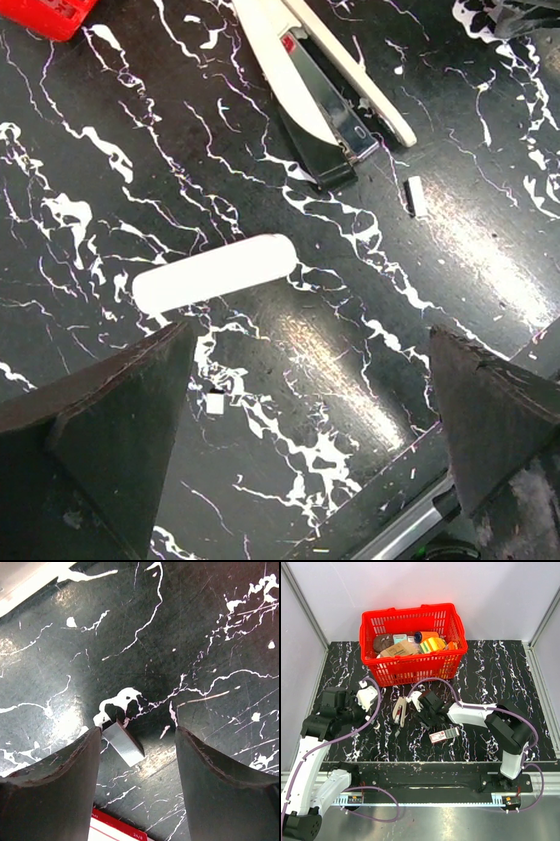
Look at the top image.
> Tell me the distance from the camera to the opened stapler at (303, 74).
0.303 m
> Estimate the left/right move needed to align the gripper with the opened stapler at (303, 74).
left: 0.006 m
